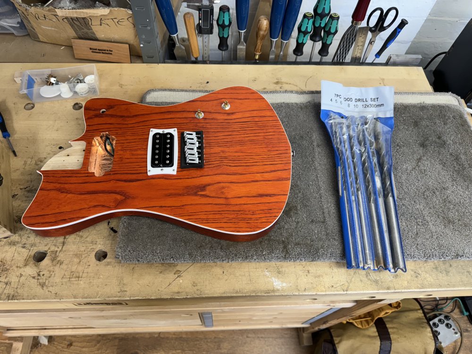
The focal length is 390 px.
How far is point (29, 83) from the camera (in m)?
0.809
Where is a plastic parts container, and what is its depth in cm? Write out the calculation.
Position in the image: (62, 77)
Endpoints: (21, 86), (98, 80)
Span in the image = √((98 − 21)² + (86 − 80)²) = 77 px
True span ≈ 16.4 cm
Depth = focal length × true span ÷ span in the image = 390 × 16.4 ÷ 77 = 83.1 cm
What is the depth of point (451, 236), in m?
0.688
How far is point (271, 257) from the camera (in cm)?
66.1
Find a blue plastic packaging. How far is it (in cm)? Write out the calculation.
Position in the image: (366, 180)
Endpoints: (352, 88), (377, 269)
Span in the image = √((377 − 352)² + (269 − 88)²) = 183 px
True span ≈ 33.6 cm
Depth = focal length × true span ÷ span in the image = 390 × 33.6 ÷ 183 = 71.6 cm
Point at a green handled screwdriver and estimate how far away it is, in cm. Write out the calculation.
Position in the image: (223, 28)
Endpoints: (222, 61), (224, 4)
Span in the image = √((224 − 222)² + (61 − 4)²) = 57 px
True span ≈ 12.7 cm
Depth = focal length × true span ÷ span in the image = 390 × 12.7 ÷ 57 = 86.9 cm
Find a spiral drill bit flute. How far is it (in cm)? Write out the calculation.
Position in the image: (389, 194)
Endpoints: (376, 121), (403, 271)
Span in the image = √((403 − 376)² + (271 − 121)²) = 152 px
True span ≈ 27.5 cm
Depth = focal length × true span ÷ span in the image = 390 × 27.5 ÷ 152 = 70.6 cm
